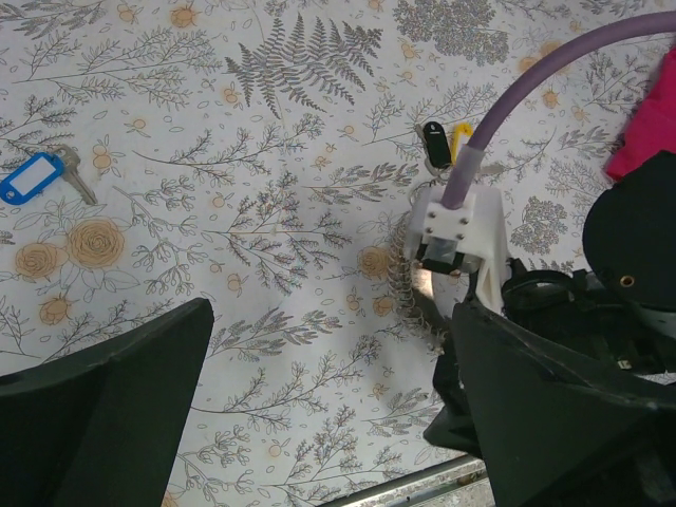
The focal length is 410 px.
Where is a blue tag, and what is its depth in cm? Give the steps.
Position in the image: (43, 168)
Edge pixels: (20, 166), (40, 190)
Size in pixels = √((40 - 20)² + (190 - 166)²) = 31 px
Actual size ≈ 2.3 cm
Depth = focal length × actual size / size in pixels = 410 × 2.3 / 31 = 30.4 cm
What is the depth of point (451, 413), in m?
0.229
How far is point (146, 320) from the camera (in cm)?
30.9
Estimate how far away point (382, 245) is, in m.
0.365
